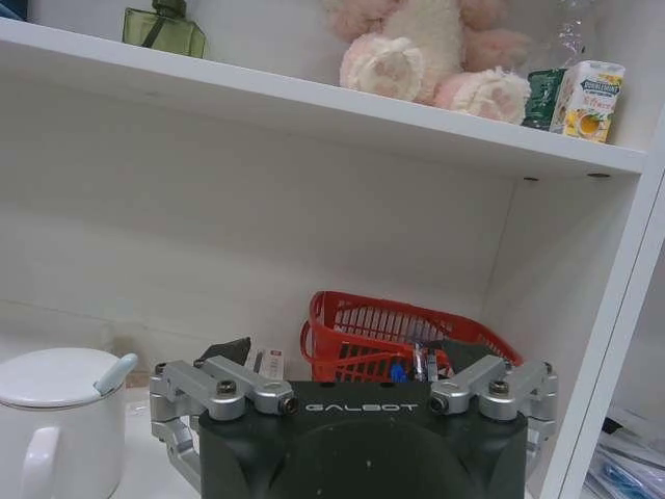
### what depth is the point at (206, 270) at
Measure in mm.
602mm

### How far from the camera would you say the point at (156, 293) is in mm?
607mm

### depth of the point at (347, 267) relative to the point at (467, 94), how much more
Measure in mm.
220mm

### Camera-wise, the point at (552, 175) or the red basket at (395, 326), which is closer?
the point at (552, 175)

